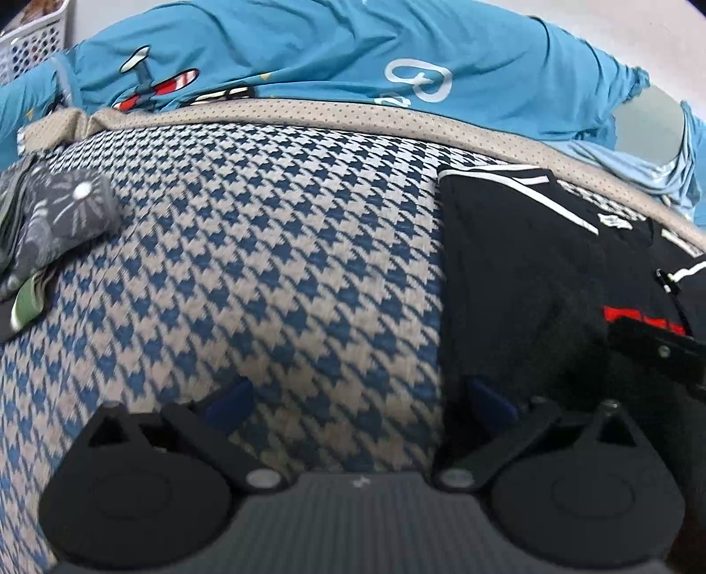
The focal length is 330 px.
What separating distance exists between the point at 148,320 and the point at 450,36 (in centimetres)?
38.8

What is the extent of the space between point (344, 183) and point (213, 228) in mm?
110

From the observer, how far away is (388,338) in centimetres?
17.9

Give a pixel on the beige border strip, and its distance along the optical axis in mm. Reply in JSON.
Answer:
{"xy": [353, 111], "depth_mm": 313}

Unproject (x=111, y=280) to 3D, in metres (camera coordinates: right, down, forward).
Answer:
(-0.167, -0.016, 0.174)

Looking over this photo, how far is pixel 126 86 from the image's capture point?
1.057ft

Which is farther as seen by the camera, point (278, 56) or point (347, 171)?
point (278, 56)

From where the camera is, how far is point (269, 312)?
182 mm

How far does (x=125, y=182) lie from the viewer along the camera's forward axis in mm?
249

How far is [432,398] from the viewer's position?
0.525 feet

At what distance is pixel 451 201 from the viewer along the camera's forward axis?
220 millimetres

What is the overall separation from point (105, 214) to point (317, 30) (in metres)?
0.30

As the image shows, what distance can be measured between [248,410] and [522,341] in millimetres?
142

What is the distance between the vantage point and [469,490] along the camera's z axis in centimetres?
5.7

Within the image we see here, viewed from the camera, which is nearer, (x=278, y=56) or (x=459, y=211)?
(x=459, y=211)

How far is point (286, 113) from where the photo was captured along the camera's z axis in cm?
31.7

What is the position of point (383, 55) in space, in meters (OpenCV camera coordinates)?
(0.025, -0.276, 0.289)
